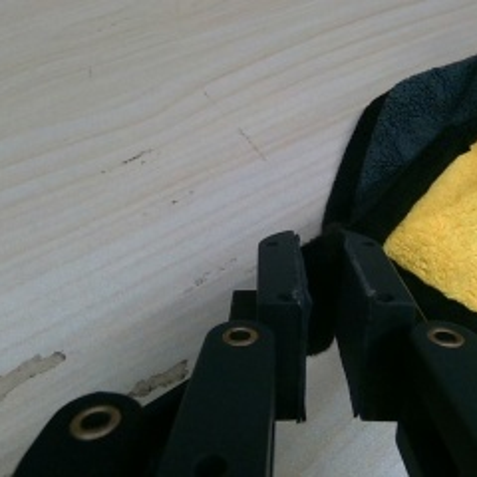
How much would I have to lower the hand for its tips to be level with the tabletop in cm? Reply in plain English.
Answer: The tool tip's height over the tabletop is 3.9 centimeters.
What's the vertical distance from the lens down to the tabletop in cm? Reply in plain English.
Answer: The lens's height over the tabletop is 14.0 centimeters.
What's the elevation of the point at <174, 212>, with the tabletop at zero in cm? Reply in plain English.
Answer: The point at <174, 212> is 0.0 centimeters above the tabletop.
